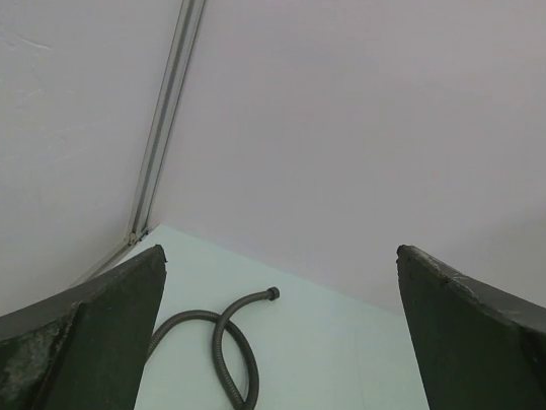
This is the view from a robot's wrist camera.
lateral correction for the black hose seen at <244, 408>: left
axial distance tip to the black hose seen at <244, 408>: 31 millimeters
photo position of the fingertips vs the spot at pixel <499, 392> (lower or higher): higher
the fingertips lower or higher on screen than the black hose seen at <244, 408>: higher
